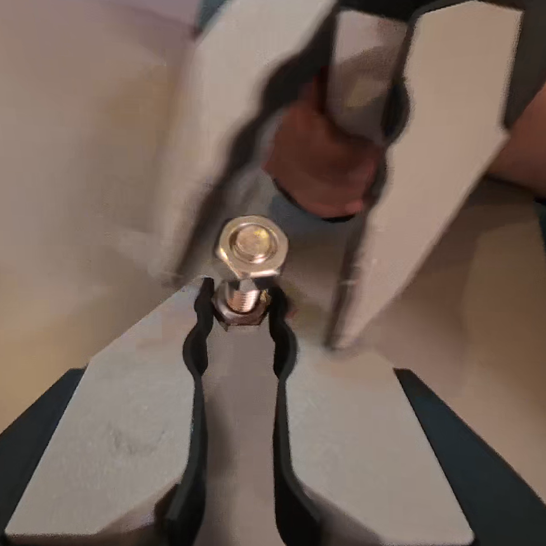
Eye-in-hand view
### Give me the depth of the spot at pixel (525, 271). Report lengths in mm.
Approximately 268mm.

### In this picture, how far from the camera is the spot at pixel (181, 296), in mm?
Estimated at 118mm.

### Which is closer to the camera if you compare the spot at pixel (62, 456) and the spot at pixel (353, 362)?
The spot at pixel (62, 456) is nearer the lens.

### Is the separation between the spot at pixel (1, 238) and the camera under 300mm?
yes

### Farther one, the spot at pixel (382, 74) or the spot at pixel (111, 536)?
I'd go with the spot at pixel (382, 74).

